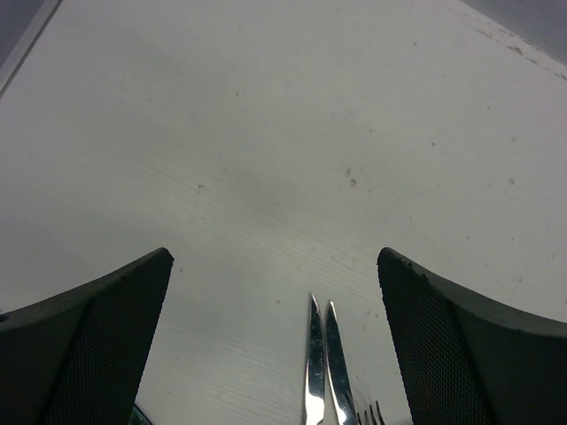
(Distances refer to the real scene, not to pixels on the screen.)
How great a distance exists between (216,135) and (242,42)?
9.6cm

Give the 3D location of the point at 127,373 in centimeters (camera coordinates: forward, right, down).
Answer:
(11.2, -5.3, 5.2)

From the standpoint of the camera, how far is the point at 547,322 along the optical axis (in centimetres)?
7.0

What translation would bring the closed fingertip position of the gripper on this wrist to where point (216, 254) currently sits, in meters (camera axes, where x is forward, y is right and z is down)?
(0.156, -0.056, 0.010)

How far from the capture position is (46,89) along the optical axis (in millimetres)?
292

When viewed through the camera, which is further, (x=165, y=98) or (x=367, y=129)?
(x=367, y=129)

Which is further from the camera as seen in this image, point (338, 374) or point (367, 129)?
point (367, 129)

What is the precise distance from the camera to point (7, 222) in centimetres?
27.7

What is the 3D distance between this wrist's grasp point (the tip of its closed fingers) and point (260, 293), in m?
0.167

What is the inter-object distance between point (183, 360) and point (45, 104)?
0.248 m

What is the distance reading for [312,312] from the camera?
1.030ft

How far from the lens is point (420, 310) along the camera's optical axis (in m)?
0.100

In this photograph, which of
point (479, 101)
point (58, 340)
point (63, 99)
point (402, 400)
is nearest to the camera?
point (58, 340)

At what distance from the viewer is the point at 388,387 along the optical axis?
0.320 m

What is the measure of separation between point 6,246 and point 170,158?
0.147m

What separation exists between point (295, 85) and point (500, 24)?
0.254 m

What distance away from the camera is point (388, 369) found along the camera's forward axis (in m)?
0.322

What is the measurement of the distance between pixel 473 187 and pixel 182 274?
30.1 centimetres

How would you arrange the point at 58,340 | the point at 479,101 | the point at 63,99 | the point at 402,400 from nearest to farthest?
the point at 58,340
the point at 63,99
the point at 402,400
the point at 479,101

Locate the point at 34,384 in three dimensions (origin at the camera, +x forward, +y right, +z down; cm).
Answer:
(7.3, -5.4, 3.6)

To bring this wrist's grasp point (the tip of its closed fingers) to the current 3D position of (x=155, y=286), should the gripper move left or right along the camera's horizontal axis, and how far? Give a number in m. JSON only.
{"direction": "left", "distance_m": 0.045}

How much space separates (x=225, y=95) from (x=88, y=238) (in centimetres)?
17.4

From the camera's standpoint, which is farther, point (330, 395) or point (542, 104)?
point (542, 104)

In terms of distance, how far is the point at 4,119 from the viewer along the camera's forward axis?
0.932ft

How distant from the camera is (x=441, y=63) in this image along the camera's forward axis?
366mm

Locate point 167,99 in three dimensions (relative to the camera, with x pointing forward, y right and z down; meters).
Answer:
(0.310, -0.109, -0.104)

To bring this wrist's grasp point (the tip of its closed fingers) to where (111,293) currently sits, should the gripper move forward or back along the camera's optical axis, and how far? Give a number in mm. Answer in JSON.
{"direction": "back", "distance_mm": 45}
